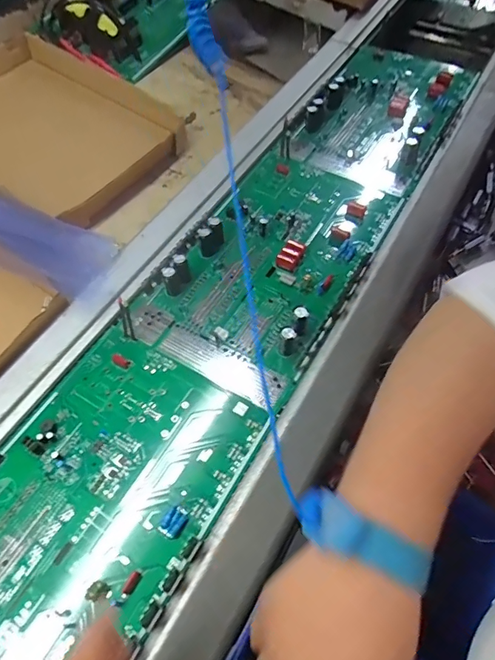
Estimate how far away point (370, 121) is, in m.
0.57
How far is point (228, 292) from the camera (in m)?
0.44
